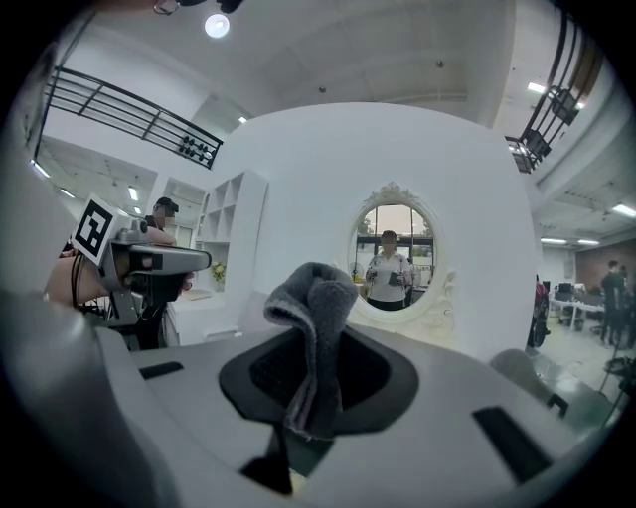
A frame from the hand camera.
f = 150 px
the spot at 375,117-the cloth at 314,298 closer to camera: The cloth at 314,298.
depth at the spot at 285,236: 42 inches.
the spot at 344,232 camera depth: 33 inches.
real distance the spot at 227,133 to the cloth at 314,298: 178 inches.
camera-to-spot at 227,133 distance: 107 inches.
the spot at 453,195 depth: 23 inches.
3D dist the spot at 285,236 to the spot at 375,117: 44 inches.
